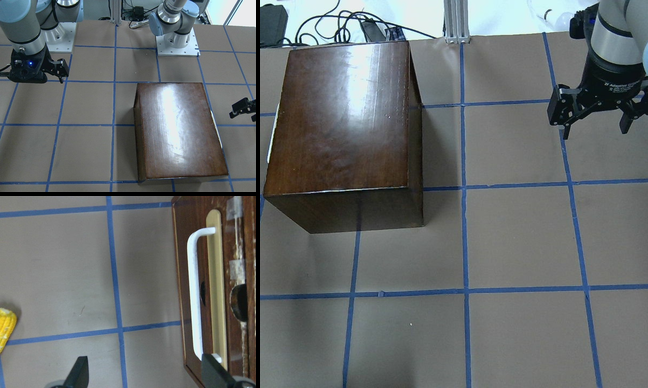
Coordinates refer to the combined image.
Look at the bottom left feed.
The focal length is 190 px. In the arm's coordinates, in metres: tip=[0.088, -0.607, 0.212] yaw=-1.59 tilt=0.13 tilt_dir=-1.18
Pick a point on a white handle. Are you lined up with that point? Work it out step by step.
White handle: pixel (193, 295)
Spot straight below the gripper: (123, 314)
Gap right in the image ≈ 0.074 m
Gap up in the image ≈ 0.048 m
Image right, in the arm's axes = (cos(yaw), sin(yaw)) = (cos(-1.59), sin(-1.59)) = (-0.019, -1.000)
Image up, in the arm's axes = (-sin(yaw), cos(yaw)) = (1.000, -0.019)
Move = gap right × image right + gap up × image up = 0.074 × (-0.019, -1.000) + 0.048 × (1.000, -0.019) = (0.047, -0.075) m
Target = tip + move = (0.088, -0.607) + (0.047, -0.075) = (0.135, -0.682) m
Distance to move = √(0.047² + (-0.075)²) = 0.089 m
Lined up (within 0.02 m)? 0.089 ≥ 0.02, so no
